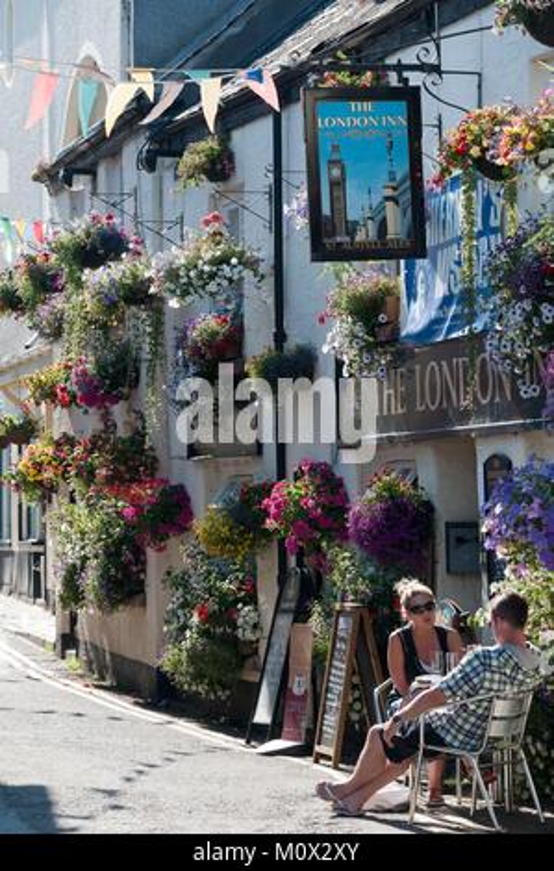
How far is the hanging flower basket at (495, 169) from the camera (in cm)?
1326.6
